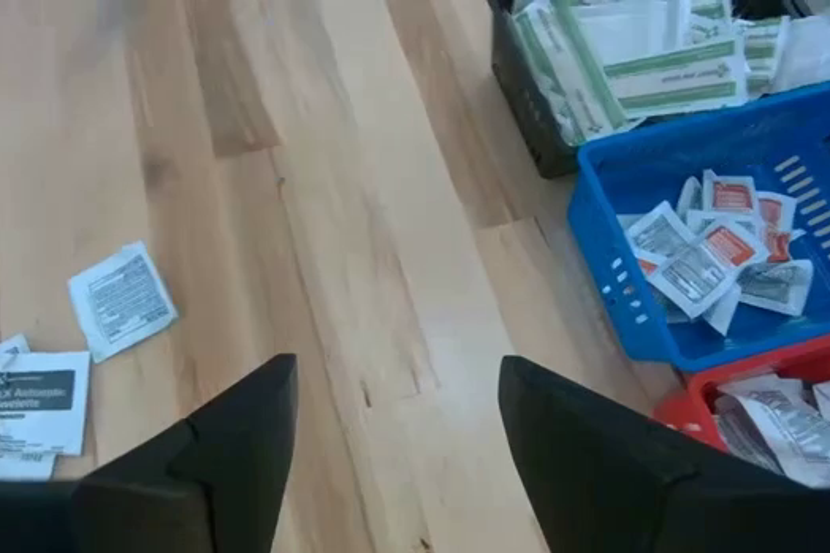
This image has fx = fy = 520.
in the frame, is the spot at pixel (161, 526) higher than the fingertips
No.

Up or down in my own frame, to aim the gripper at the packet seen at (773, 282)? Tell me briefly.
Go down.

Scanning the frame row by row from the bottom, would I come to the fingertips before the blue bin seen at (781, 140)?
Yes.

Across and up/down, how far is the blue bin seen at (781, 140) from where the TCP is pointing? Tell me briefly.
That's 22.6 cm right and 3.4 cm up.

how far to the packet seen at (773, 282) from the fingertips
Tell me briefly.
Estimated at 26.5 cm.

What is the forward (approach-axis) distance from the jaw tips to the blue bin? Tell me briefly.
Looks like 19.5 cm.

